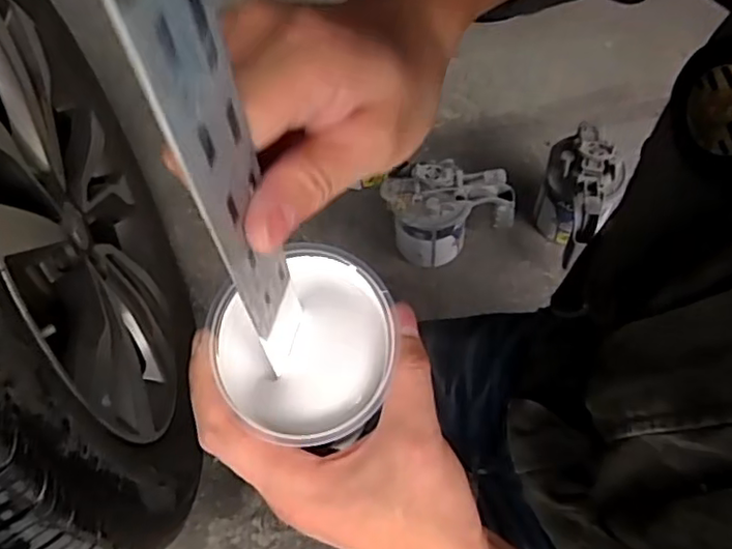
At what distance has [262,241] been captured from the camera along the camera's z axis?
19.7cm

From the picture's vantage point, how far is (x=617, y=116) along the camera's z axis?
1107 millimetres

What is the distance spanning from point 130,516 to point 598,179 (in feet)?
2.281

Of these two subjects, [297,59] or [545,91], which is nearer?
[297,59]

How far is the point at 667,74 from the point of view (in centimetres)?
108.0

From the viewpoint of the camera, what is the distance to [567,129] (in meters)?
1.092

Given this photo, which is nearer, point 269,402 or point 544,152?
point 269,402

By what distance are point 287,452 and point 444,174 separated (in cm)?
66.5

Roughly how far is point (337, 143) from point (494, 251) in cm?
82.5

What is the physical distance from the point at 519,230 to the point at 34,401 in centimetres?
77.1

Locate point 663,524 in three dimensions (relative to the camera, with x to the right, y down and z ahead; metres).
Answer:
(0.150, 0.127, 0.327)

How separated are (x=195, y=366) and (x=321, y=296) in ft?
0.214

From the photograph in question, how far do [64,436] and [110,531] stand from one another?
0.099 metres

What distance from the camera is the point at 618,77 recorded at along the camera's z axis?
1.088 metres

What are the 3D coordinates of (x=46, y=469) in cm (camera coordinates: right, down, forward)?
(-21.5, 13.1, 43.0)

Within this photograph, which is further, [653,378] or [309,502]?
[653,378]

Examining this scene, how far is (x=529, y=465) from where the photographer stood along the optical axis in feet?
1.661

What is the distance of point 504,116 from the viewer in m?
1.115

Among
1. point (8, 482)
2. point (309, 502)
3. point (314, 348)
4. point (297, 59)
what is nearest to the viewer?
point (297, 59)

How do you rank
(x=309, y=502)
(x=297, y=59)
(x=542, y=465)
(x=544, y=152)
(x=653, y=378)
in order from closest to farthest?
(x=297, y=59)
(x=309, y=502)
(x=653, y=378)
(x=542, y=465)
(x=544, y=152)

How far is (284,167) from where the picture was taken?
7.97 inches

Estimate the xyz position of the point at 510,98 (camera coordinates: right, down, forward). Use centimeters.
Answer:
(24.9, -30.2, 110.5)

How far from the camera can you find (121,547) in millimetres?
521
